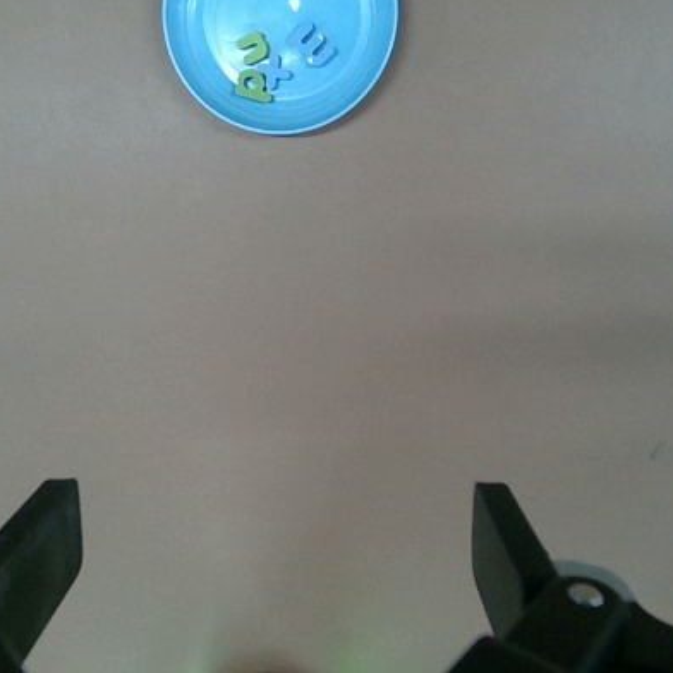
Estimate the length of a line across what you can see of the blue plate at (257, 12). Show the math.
Physical span ≈ 19.7 cm
Edges: (163, 12), (397, 12)
Apparent span = 397 - 163 = 234 px
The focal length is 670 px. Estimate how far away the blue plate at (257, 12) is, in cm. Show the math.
Depth = focal length * physical span / apparent span = 670 * 19.7 / 234 = 56.4 cm
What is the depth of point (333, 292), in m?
0.616
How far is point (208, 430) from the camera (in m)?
0.645
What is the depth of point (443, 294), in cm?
61.1
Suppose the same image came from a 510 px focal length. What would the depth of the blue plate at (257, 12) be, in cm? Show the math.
Depth = focal length * physical span / apparent span = 510 * 19.7 / 234 = 42.9 cm
